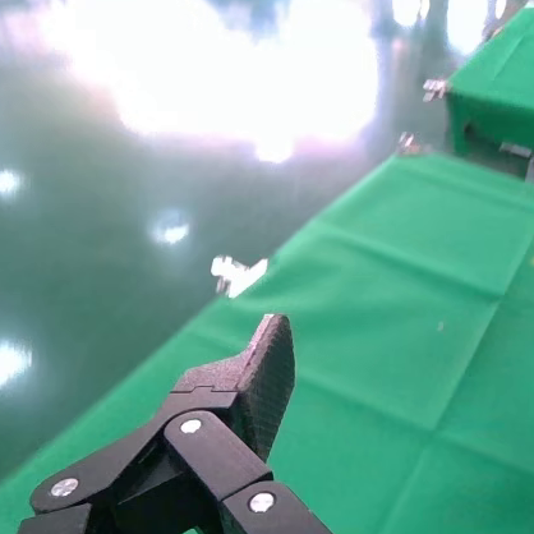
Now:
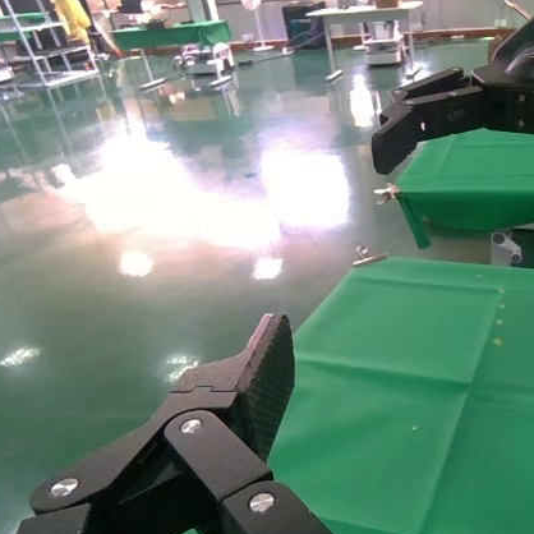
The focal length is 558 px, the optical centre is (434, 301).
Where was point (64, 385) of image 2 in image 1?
[58, 218]
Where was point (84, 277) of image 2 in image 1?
[91, 113]
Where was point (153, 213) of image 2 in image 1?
[172, 63]
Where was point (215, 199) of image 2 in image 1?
[239, 63]
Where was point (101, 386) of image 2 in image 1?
[96, 228]
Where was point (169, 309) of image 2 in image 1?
[176, 166]
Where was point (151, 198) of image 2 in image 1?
[171, 46]
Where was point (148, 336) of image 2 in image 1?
[151, 188]
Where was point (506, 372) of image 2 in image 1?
out of view
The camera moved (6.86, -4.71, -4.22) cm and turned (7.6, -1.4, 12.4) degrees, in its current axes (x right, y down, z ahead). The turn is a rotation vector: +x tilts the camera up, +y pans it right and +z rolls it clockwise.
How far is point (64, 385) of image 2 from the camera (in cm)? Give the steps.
In image 1: (58, 218)
Lens distortion: small
Without the rotation = (58, 218) rotated by (-7.6, 1.4, -12.4) degrees = (77, 372)
Shift in x = 77 - 64 = 13 px
Pixels from centre = 77 - 434 = -357 px
Depth = (focal length * move right - pixels from centre * move ahead) / shift = (558 * 6.86 - (-357) * (-4.22)) / 13 = (3827.88 - 1506.54) / 13 = 2321.34 / 13 = 178.6 cm
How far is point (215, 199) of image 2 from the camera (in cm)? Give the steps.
In image 1: (239, 63)
Lens distortion: small
Without the rotation = (239, 63) rotated by (-7.6, 1.4, -12.4) degrees = (225, 190)
Shift in x = 225 - 215 = 10 px
Pixels from centre = 225 - 434 = -209 px
Depth = (focal length * move right - pixels from centre * move ahead) / shift = (558 * 6.86 - (-209) * (-4.22)) / 10 = (3827.88 - 881.98) / 10 = 2945.9 / 10 = 294.6 cm
